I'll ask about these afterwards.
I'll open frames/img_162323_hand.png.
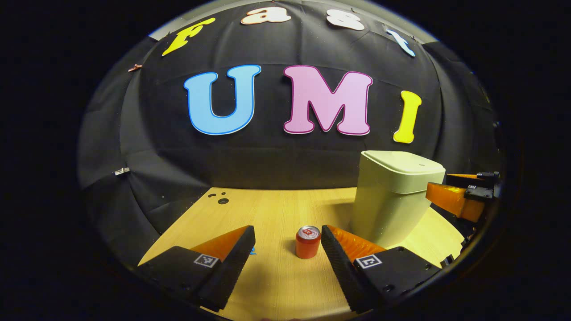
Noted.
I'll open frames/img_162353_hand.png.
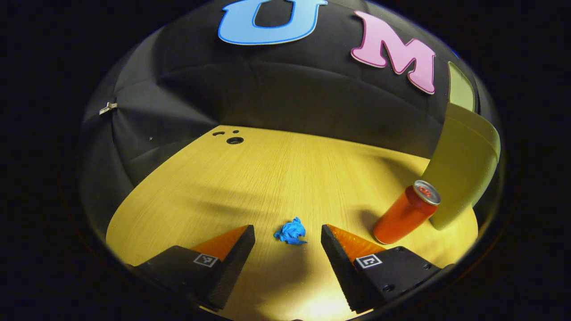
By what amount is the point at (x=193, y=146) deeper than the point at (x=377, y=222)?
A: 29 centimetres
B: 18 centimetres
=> B
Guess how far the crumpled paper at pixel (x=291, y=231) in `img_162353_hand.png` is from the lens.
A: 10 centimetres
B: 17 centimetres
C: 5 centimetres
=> B
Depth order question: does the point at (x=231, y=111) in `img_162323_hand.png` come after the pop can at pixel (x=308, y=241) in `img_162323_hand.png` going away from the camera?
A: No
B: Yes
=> B
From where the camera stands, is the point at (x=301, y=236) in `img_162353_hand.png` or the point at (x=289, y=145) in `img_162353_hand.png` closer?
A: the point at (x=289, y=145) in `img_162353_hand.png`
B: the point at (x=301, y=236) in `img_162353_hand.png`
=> B
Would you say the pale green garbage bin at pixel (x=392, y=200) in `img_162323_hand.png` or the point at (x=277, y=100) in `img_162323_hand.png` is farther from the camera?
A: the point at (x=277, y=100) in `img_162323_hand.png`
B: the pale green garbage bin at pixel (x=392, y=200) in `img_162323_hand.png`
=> A
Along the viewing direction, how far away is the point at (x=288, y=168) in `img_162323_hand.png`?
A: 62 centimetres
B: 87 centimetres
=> A
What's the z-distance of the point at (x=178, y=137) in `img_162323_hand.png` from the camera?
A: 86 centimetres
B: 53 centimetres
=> B
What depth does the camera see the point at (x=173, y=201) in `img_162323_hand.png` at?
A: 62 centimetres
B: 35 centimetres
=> A
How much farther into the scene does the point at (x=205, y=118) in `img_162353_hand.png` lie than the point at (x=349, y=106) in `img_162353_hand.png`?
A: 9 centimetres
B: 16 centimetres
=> A
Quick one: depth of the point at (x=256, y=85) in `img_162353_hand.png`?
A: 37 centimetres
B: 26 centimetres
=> A
